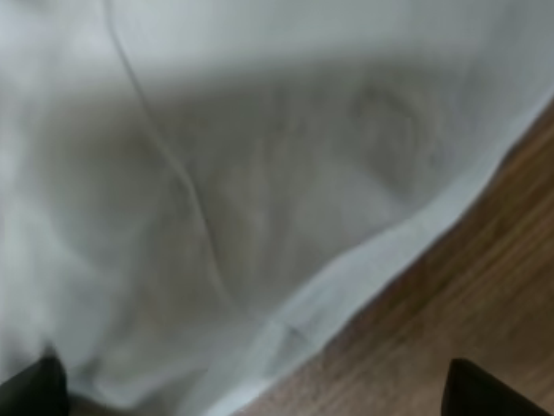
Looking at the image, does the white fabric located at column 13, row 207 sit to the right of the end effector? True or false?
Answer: False
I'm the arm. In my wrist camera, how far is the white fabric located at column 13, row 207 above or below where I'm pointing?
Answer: 3.2 cm up
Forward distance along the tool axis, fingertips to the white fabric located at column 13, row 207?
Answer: About 0.8 cm
